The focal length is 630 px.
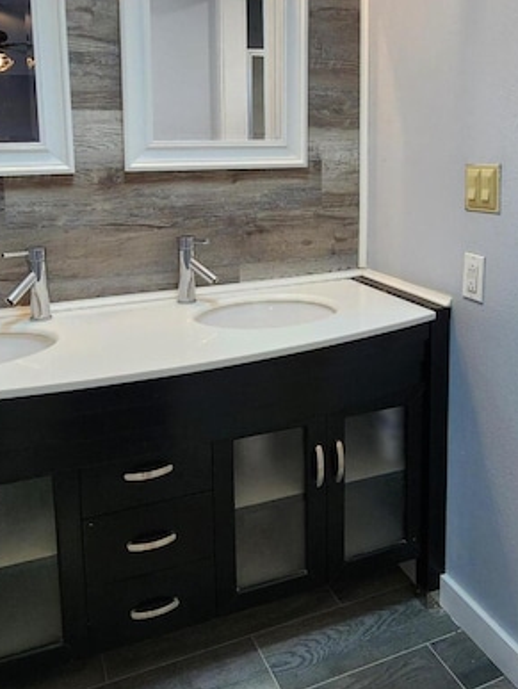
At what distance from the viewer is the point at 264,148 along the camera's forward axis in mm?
1762

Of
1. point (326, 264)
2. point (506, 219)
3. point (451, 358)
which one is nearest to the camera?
point (506, 219)

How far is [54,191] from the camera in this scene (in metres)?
1.61

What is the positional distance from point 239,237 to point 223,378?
585mm

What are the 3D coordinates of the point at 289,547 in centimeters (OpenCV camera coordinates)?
(8, 48, 167)

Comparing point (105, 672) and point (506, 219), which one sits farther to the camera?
point (105, 672)

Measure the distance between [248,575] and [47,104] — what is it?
1.27 meters

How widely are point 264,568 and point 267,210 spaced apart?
3.13 feet

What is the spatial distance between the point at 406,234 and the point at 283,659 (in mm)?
1146

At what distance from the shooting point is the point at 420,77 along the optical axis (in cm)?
159

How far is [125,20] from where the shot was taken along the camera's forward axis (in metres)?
1.51

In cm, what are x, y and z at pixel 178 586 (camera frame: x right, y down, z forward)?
(-18, 53, 155)

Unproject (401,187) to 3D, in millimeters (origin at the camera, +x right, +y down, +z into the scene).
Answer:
(414, -464, 1764)

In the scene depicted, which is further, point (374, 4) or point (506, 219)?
point (374, 4)

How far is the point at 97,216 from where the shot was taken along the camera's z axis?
65.5 inches

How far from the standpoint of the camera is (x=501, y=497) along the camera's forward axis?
5.26 feet

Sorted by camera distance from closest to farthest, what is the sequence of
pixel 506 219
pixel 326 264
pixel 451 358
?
pixel 506 219
pixel 451 358
pixel 326 264

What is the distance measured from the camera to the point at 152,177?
1.69m

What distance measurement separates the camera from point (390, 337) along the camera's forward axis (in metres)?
1.57

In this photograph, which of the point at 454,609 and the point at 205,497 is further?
the point at 454,609

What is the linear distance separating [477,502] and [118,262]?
113 centimetres

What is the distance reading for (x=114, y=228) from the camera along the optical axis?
1.69 metres

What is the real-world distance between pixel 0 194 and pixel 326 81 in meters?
0.99
